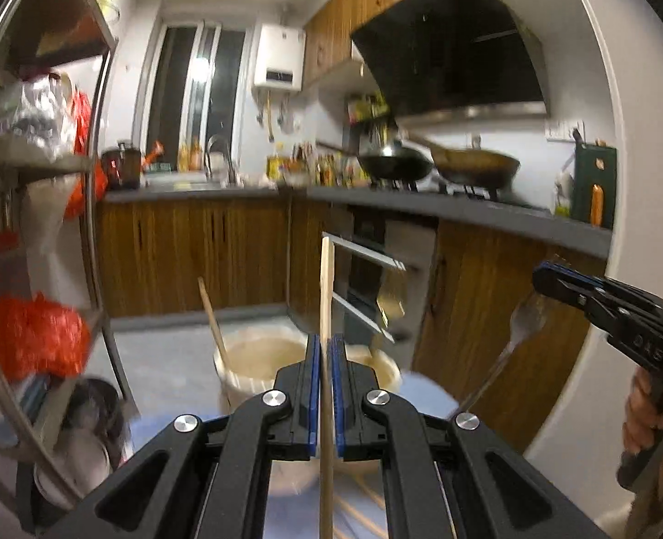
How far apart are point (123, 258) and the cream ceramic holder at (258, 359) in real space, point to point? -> 1.405m.
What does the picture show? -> A black gripper holds a thin wooden stick near cream-coloured containers in a kitchen with wooden cabinets, pans on a stove and a metal shelf, while another gripper on the right holds a fork.
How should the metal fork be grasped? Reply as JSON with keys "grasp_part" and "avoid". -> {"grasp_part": "handle", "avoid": "tines"}
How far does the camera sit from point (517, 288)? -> 0.461m.
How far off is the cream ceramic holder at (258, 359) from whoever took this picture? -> 0.233m.
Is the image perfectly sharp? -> No, it looks somewhat soft, with fine details smeared.
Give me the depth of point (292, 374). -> 0.099m.
